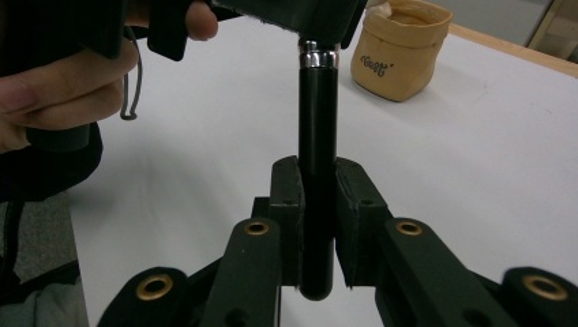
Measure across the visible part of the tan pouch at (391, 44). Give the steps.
True span ~ 7.4 cm
Edge pixels: (361, 34), (435, 60)
Apparent span = sqrt((435 - 361)**2 + (60 - 34)**2) = 78 px
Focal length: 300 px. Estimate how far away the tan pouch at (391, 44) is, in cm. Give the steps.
Distance from the camera = focal length * true span / apparent span = 300 * 7.4 / 78 = 28.5 cm
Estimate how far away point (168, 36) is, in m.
0.137
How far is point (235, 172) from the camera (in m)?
0.238
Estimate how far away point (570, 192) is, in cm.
21.8
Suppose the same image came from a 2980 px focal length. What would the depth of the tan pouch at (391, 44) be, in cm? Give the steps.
Distance from the camera = focal length * true span / apparent span = 2980 * 7.4 / 78 = 282.7 cm
